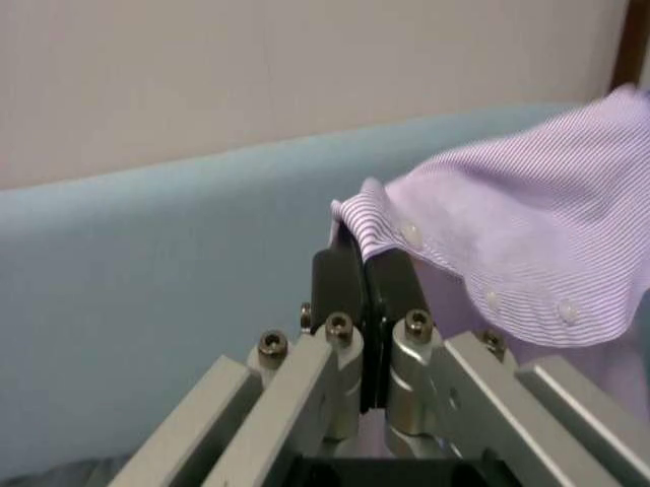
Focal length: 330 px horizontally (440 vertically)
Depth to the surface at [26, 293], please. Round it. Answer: 52 cm
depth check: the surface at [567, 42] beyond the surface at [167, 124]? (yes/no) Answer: Yes
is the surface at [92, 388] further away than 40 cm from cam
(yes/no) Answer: Yes
